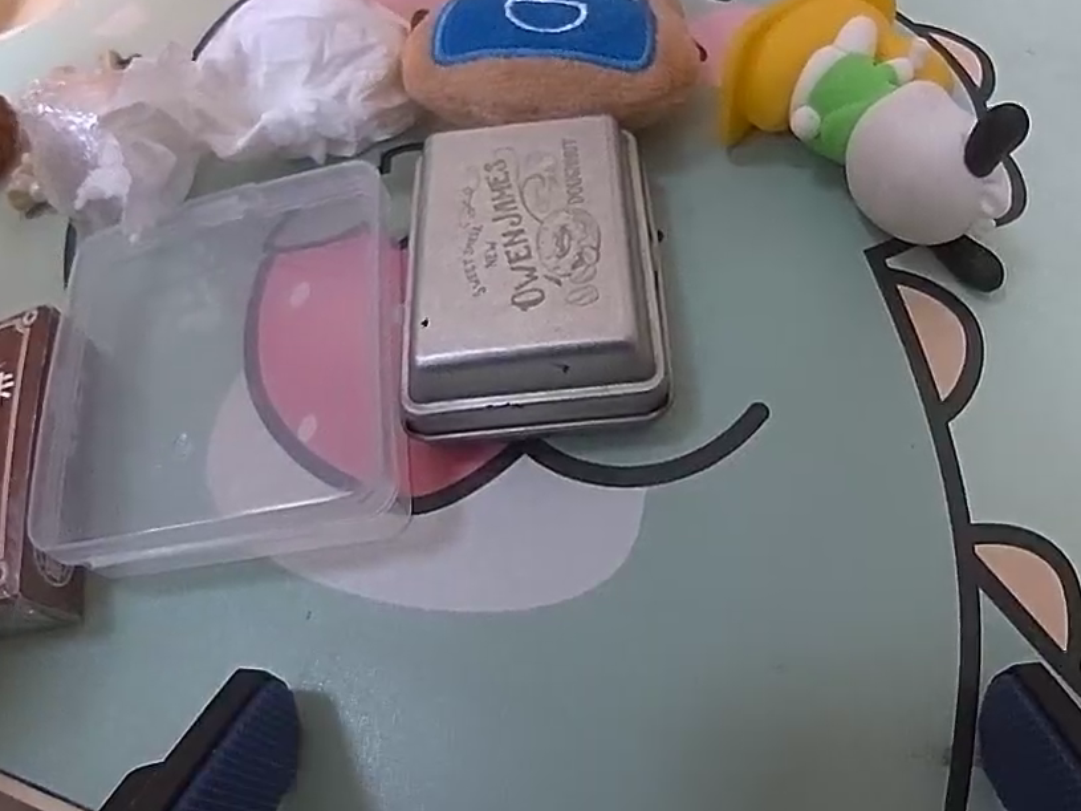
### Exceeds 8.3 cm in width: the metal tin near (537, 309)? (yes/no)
No.

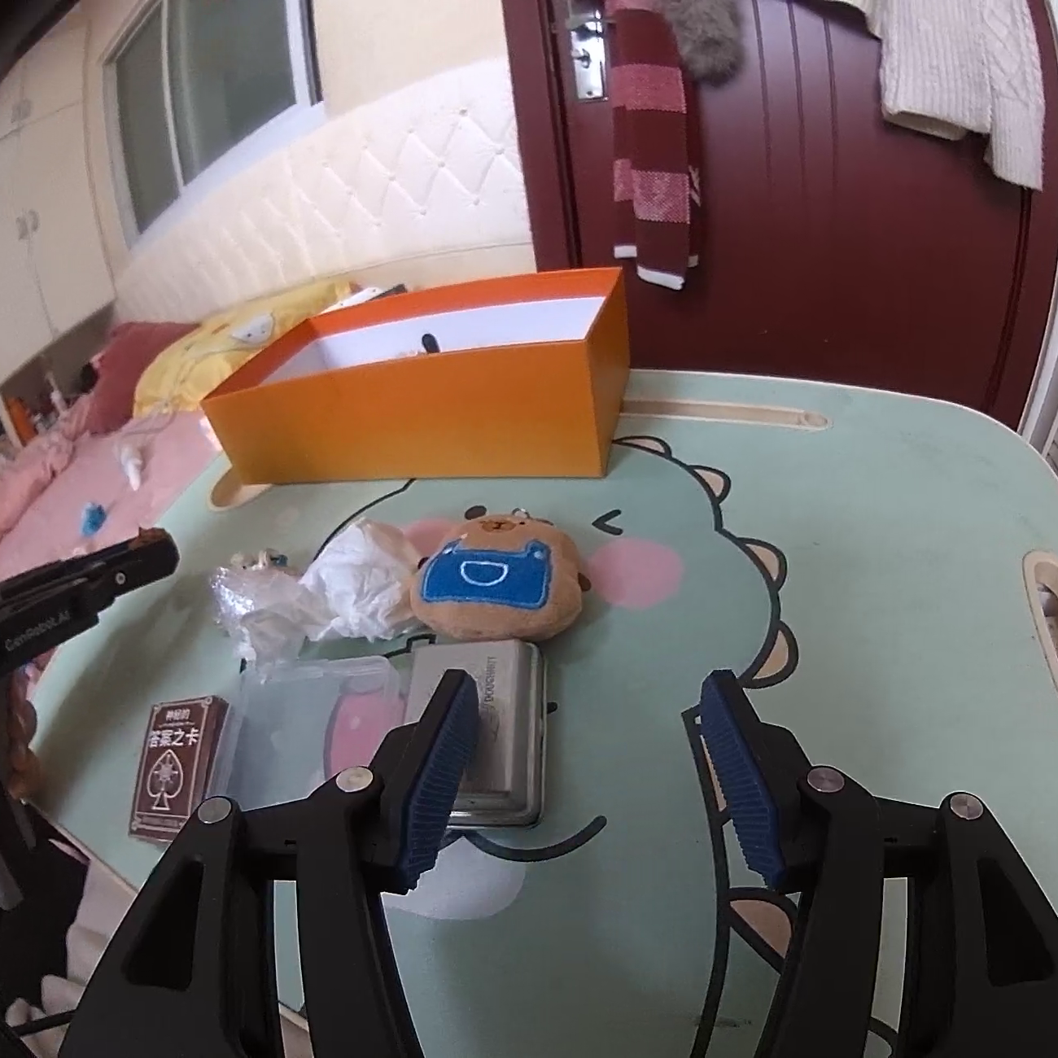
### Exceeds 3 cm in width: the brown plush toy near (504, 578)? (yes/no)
Yes.

